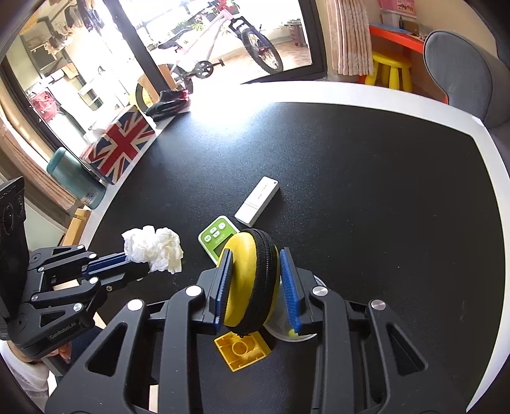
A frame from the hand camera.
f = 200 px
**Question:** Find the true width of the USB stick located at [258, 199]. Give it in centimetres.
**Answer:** 2.2 centimetres.

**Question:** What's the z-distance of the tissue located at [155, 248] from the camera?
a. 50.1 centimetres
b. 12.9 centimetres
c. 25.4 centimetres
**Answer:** b

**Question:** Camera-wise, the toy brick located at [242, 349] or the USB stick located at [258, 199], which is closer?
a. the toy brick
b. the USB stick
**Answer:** a

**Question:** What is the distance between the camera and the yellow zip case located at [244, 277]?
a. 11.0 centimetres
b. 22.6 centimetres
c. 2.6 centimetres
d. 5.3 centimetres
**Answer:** a

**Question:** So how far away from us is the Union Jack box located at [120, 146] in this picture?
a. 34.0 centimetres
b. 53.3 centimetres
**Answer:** a

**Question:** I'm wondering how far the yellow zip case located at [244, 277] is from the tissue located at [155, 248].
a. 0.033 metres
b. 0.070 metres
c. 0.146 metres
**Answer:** b

